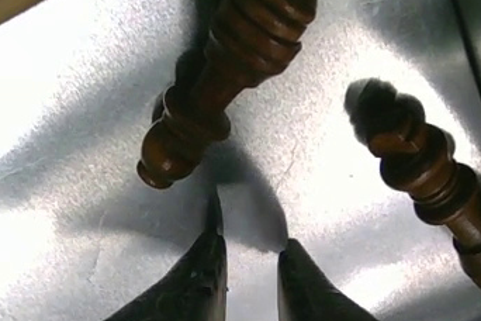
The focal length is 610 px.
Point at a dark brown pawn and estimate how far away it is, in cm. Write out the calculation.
Pixel: (266, 9)
Opposite edges: (218, 9), (288, 61)
Size in the image = sqrt((288 - 218)**2 + (61 - 9)**2) = 87 px
Physical size ~ 1.5 cm
Depth = focal length * physical size / size in the image = 610 * 1.5 / 87 = 10.5 cm
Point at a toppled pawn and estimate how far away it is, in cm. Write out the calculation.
Pixel: (407, 142)
Opposite edges: (415, 209), (464, 165)
Size in the image = sqrt((464 - 415)**2 + (209 - 165)**2) = 66 px
Physical size ~ 1.4 cm
Depth = focal length * physical size / size in the image = 610 * 1.4 / 66 = 12.9 cm
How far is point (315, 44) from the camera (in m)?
0.13
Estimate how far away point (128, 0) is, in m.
0.12
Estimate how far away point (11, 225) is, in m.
0.14
